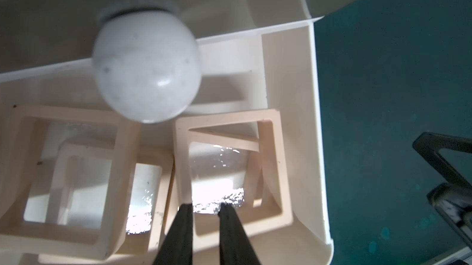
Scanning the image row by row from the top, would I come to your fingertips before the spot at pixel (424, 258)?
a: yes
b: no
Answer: a
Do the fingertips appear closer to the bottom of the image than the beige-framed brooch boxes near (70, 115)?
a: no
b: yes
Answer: b
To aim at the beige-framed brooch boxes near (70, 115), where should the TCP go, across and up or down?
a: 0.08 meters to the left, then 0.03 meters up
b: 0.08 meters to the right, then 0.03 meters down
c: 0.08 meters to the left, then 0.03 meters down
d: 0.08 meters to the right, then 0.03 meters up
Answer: a
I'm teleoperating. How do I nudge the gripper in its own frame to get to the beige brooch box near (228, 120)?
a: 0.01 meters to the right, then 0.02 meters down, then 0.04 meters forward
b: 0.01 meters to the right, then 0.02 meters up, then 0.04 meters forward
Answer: b
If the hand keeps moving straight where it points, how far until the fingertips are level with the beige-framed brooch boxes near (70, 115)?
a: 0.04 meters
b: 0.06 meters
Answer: a
